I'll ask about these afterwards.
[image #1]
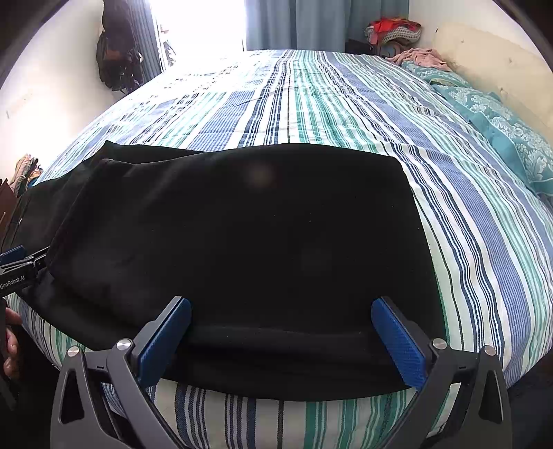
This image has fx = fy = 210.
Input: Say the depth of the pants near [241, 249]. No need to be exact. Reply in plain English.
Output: The distance between the lens and the pants near [241, 249] is 12 centimetres.
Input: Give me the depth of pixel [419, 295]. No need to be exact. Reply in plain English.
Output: In camera coordinates, pixel [419, 295] has a depth of 10 centimetres.
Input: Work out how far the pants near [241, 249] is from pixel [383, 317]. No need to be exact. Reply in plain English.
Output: The distance of the pants near [241, 249] from pixel [383, 317] is about 8 centimetres.
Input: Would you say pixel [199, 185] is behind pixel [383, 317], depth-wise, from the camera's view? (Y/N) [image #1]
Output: Y
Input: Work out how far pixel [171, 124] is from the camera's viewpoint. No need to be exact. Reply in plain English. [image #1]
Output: The image puts pixel [171, 124] at a depth of 30 centimetres.
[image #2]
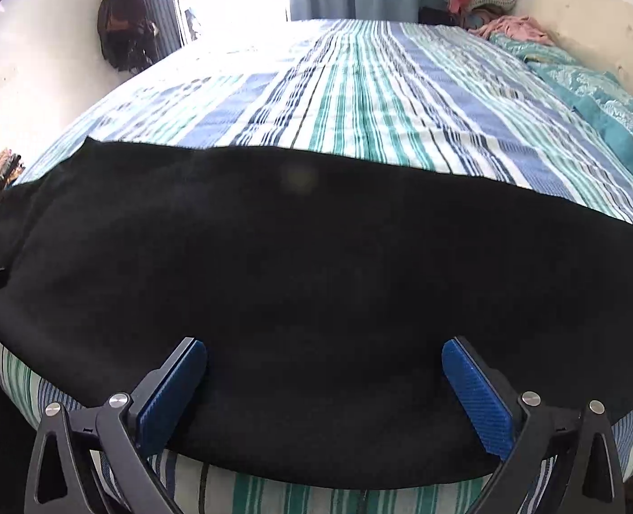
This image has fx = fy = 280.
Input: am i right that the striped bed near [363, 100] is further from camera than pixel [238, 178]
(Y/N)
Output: Y
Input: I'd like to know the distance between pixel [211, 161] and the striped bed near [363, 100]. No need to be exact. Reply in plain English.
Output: distance from pixel [211, 161] to the striped bed near [363, 100] is roughly 21 centimetres
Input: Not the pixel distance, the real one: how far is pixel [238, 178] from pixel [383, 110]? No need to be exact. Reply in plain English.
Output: The distance from pixel [238, 178] to pixel [383, 110] is 19 centimetres.
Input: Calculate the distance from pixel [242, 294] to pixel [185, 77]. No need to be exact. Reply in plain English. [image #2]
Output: The real-world distance between pixel [242, 294] and pixel [185, 77] is approximately 62 centimetres.
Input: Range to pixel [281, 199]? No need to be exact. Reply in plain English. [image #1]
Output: Seen from the camera, pixel [281, 199] lies at a depth of 13 centimetres.
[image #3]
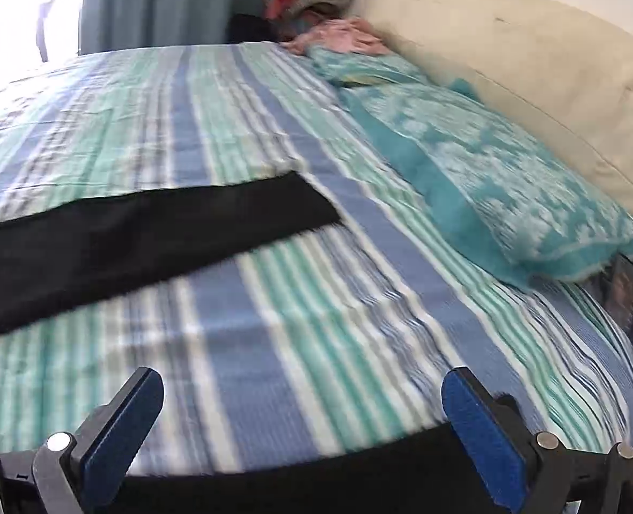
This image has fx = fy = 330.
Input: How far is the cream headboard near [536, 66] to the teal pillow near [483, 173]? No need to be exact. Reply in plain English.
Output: The vector from the cream headboard near [536, 66] to the teal pillow near [483, 173] has a length of 51 centimetres.
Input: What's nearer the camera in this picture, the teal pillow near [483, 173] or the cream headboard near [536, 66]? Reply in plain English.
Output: Measured from the camera, the closer of the teal pillow near [483, 173] and the cream headboard near [536, 66] is the teal pillow.
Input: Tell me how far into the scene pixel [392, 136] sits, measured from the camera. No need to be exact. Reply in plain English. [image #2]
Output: The depth of pixel [392, 136] is 22 centimetres.
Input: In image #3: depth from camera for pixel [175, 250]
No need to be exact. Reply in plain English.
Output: From where the picture was taken, pixel [175, 250] is about 29 centimetres away.
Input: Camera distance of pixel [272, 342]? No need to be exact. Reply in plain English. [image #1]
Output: Pixel [272, 342] has a depth from the camera of 9 centimetres.
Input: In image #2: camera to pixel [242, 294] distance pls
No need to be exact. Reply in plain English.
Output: Along the camera's viewing axis, pixel [242, 294] is 12 centimetres out.
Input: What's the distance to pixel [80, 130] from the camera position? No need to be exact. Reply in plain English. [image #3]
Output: From where the picture was taken, pixel [80, 130] is about 46 centimetres away.
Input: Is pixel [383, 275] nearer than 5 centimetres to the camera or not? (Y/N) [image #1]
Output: N
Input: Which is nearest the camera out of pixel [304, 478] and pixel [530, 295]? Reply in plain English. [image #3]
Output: Of pixel [530, 295] and pixel [304, 478], the one nearer the lens is pixel [304, 478].
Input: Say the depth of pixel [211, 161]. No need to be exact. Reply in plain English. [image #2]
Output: The z-distance from the camera to pixel [211, 161] is 18 centimetres.
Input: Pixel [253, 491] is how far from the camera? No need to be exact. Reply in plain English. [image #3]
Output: The depth of pixel [253, 491] is 14 centimetres.
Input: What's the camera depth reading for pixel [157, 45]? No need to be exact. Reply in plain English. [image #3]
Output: The range from the camera to pixel [157, 45] is 158 centimetres.
